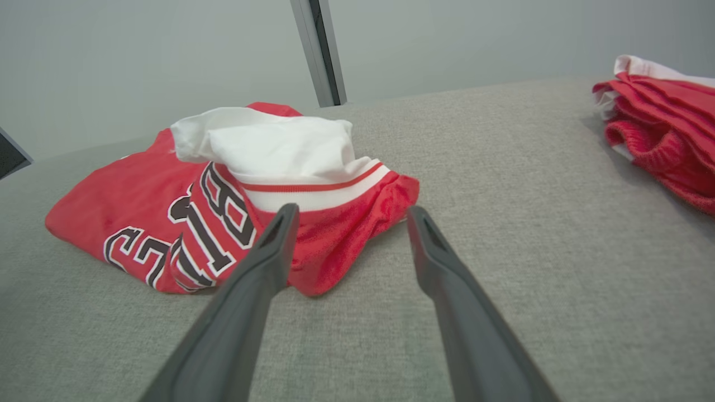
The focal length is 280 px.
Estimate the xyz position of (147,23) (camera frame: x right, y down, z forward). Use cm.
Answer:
(-45.1, -37.7, 56.7)

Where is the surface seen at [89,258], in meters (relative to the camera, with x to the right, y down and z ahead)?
(-0.207, 0.047, 0.204)

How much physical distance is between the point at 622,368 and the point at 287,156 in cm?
17.4

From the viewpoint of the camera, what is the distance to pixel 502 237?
0.514ft

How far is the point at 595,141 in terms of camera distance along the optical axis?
0.208 meters

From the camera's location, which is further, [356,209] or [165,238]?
[165,238]

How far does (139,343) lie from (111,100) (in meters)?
0.818

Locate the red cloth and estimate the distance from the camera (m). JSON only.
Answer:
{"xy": [659, 123], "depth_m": 0.162}

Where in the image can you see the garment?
(184, 212)

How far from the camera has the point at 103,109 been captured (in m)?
0.705

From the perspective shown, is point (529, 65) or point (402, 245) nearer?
point (402, 245)

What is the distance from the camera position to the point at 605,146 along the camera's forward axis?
0.202 meters

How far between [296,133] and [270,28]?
54.2 cm

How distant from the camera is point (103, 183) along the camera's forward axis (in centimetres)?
24.1

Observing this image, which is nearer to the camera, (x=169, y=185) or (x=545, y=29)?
(x=169, y=185)

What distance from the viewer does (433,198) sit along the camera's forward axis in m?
0.187

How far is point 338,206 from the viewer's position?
14.3 centimetres

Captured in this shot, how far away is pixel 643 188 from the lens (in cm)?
16.6

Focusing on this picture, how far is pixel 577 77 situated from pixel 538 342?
338mm
